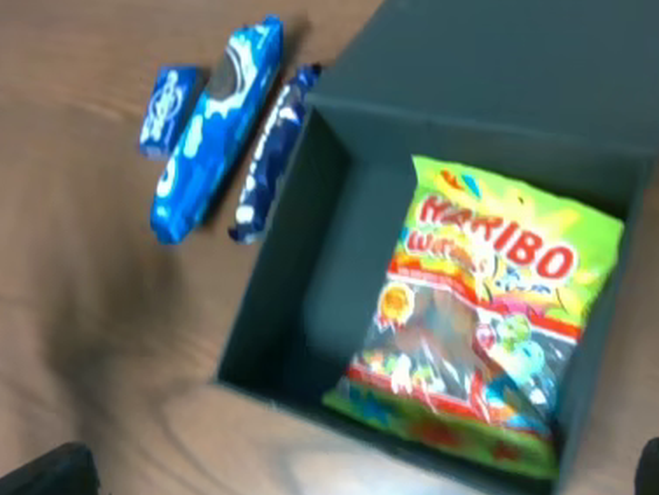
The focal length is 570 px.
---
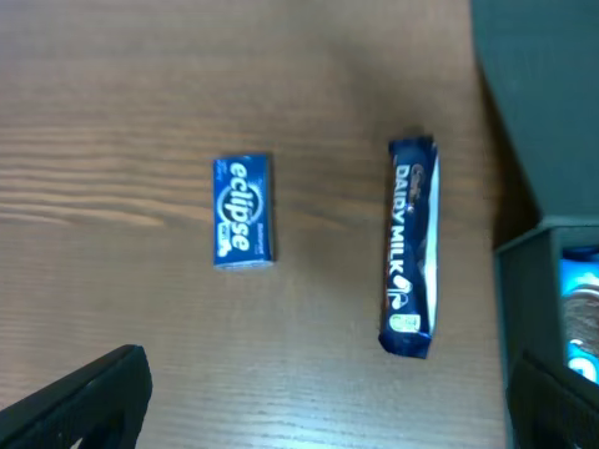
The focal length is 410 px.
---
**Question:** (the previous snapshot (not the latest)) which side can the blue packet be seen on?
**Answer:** left

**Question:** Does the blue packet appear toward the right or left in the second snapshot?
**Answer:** right

